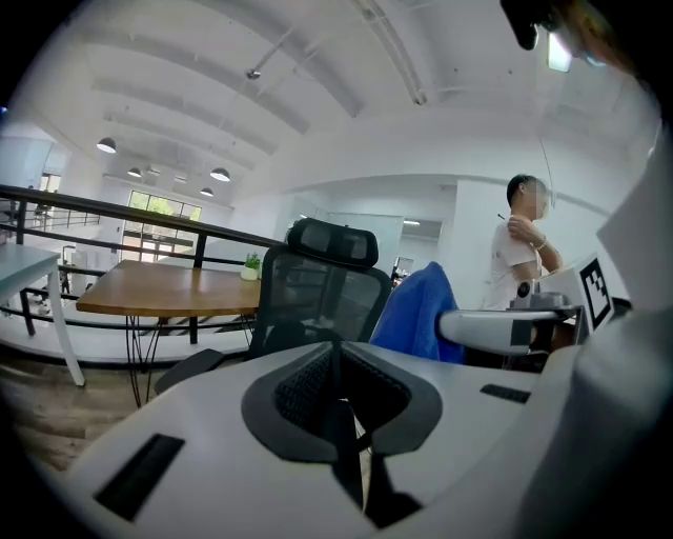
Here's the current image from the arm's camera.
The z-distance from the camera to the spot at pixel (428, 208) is 3.19m.
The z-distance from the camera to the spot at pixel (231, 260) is 1.11m.
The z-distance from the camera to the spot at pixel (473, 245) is 1.21m.
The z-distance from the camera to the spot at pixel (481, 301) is 1.12m.
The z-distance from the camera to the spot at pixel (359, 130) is 2.17m.
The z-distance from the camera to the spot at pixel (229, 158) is 3.90m.
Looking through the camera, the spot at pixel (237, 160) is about 4.07m away.
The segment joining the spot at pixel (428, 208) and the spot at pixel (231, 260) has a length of 3.80m.
